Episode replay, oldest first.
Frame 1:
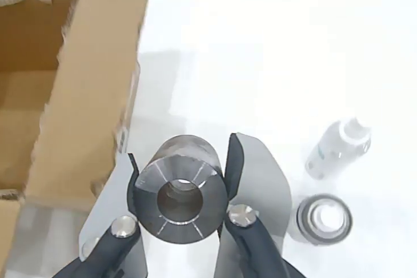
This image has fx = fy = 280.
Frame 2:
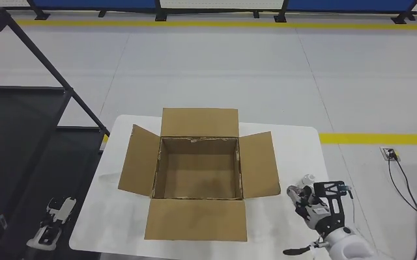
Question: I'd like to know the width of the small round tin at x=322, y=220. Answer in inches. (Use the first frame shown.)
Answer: 1.7 inches.

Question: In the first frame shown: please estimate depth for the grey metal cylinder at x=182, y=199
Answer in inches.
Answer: 4.1 inches.

